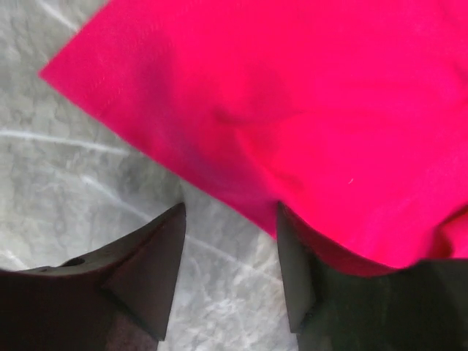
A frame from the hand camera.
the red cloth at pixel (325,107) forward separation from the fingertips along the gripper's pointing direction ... 2.6 cm
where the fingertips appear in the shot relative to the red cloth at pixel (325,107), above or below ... Below
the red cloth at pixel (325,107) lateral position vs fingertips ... Right 4.4 cm
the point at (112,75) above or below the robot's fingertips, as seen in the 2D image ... Above
